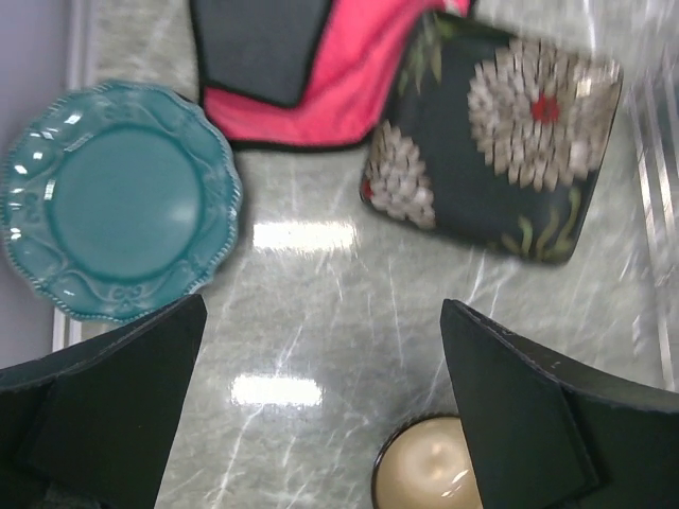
Operator: So how far away from us is the spot at pixel (201,103) in this picture?
A: 0.25 meters
B: 0.38 meters
Robot: B: 0.38 meters
Operator: what depth is the spot at pixel (586,491) at
A: 0.07 meters
B: 0.04 meters
Robot: A: 0.07 meters
Operator: Estimate how far from the lens the spot at pixel (118,387) is.
A: 0.09 meters
B: 0.18 meters
Robot: A: 0.09 meters
Operator: The spot at pixel (653,45) is how far from the camera?
A: 0.78 meters
B: 0.19 meters
C: 0.39 meters
D: 0.10 meters
Robot: C: 0.39 meters
Operator: Camera-to-spot at pixel (319,353) range?
A: 0.18 meters
B: 0.37 meters
Robot: B: 0.37 meters
Operator: Let me check the distance from the spot at pixel (118,387) to the spot at pixel (260,259).
A: 0.15 meters
B: 0.55 meters
C: 1.04 meters
D: 0.29 meters
Robot: D: 0.29 meters
Operator: How do the spot at pixel (541,403) and the spot at pixel (260,259) compare, which is closer to the camera?
A: the spot at pixel (541,403)
B: the spot at pixel (260,259)
Robot: A: the spot at pixel (541,403)
